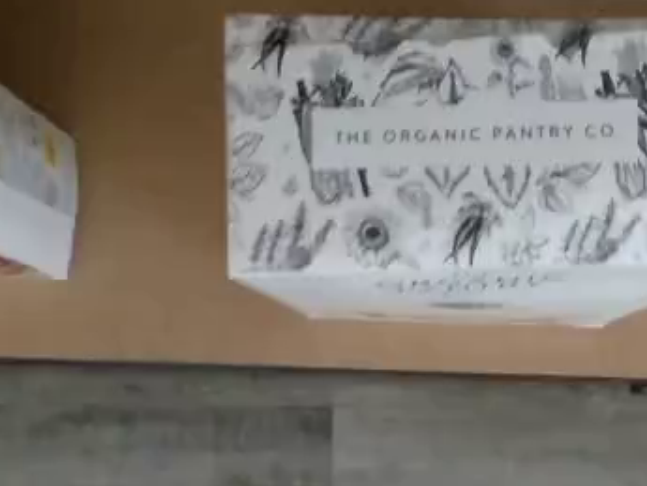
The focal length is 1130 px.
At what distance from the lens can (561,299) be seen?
12.96 inches

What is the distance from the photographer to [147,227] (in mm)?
462

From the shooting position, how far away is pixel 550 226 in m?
0.26

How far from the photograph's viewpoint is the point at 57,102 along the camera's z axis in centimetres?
47.3

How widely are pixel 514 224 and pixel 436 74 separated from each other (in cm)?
4.0

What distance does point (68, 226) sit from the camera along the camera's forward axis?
0.46m

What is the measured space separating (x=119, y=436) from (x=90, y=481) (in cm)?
2.4

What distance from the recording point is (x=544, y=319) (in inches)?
16.01

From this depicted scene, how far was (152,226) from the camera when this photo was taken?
18.19 inches

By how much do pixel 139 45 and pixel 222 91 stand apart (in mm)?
39

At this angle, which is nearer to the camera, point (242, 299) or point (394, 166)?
point (394, 166)

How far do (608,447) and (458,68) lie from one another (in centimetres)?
29.0

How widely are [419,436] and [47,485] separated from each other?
0.567 feet

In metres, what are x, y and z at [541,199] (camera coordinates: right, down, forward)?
(0.051, -0.010, 0.263)

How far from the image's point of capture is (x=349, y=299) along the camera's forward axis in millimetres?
340

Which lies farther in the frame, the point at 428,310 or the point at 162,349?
the point at 162,349

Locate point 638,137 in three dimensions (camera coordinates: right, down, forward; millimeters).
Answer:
(73, -24, 259)

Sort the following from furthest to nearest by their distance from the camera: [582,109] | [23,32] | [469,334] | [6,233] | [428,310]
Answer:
[23,32], [469,334], [6,233], [428,310], [582,109]

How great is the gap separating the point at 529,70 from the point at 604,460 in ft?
0.95

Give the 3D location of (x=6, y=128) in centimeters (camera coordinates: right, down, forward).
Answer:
(-10.5, -3.8, 38.9)

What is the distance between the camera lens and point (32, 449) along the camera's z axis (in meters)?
0.53

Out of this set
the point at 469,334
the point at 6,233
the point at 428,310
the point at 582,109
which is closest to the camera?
the point at 582,109

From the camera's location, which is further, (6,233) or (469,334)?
(469,334)
